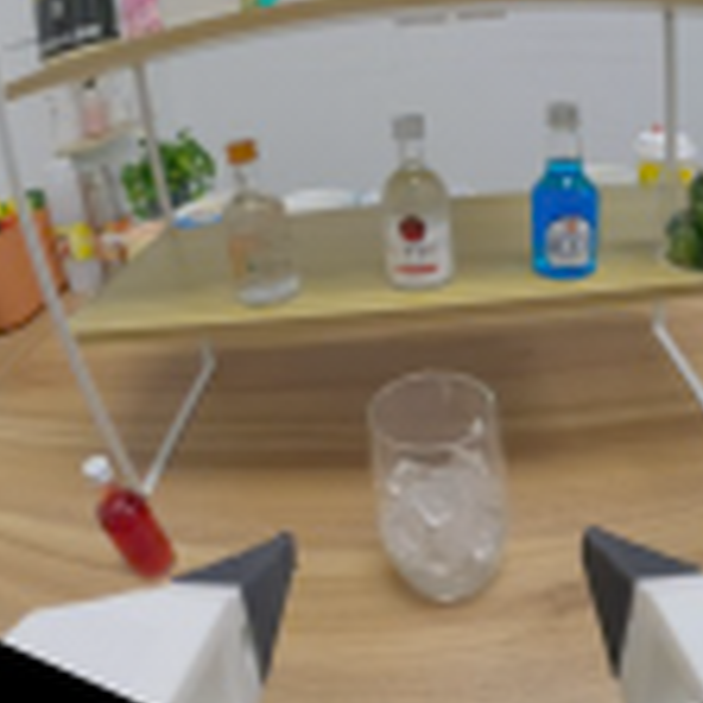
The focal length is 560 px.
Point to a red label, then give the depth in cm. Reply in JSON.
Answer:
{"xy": [414, 212], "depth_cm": 29.1}

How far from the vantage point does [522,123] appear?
1.895 metres

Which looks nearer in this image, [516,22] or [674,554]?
[674,554]

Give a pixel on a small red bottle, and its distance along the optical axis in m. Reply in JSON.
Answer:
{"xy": [136, 522], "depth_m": 0.333}

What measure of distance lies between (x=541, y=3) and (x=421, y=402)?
0.707 ft

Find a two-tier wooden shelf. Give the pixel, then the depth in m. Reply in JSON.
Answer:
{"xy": [446, 307], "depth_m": 0.303}

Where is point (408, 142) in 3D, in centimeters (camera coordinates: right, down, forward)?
(2.9, -11.3, 28.3)

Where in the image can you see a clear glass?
(440,484)

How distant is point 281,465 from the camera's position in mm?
447

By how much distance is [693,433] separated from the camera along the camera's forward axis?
38.1 cm

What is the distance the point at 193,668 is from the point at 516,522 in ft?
1.048

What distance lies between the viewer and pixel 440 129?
6.401 ft

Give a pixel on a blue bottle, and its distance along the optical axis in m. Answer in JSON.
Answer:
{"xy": [560, 199], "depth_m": 0.278}

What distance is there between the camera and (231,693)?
89mm

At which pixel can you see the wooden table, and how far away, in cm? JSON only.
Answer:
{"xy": [541, 655], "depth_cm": 26.7}

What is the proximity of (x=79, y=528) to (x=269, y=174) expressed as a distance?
1920mm

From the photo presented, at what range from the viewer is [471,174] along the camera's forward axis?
6.662 ft

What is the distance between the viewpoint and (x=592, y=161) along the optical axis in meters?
1.936

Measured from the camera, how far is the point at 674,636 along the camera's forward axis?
70mm

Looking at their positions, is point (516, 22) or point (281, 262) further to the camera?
point (516, 22)

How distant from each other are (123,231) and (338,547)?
0.615 meters

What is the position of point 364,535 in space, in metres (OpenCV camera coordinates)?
(0.006, 0.129, 0.372)

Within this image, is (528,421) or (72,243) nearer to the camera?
(528,421)
